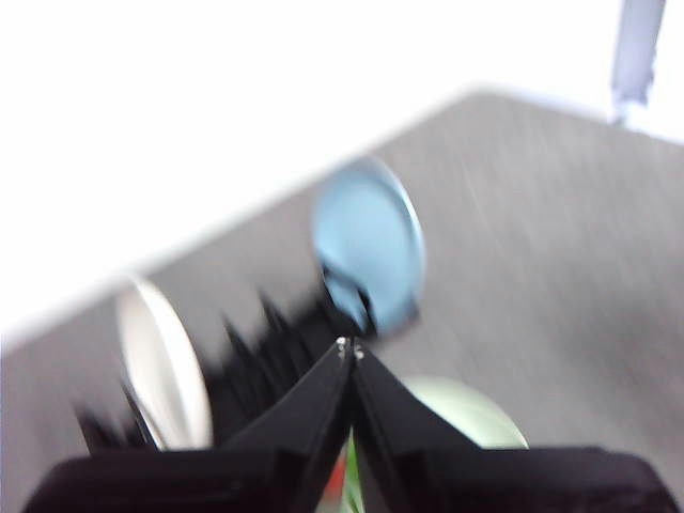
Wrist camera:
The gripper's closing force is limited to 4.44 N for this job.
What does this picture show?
A blurry view past a dark gripper of a black rack on a grey surface, with a white plate, a blue plate and a pale green plate.
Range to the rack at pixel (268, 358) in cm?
~62.0 cm.
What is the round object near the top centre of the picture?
A blue plate
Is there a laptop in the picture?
No
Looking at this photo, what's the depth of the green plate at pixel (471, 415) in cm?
~51.8 cm.
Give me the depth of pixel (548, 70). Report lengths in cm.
~138.1 cm.
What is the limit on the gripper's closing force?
4.44 N
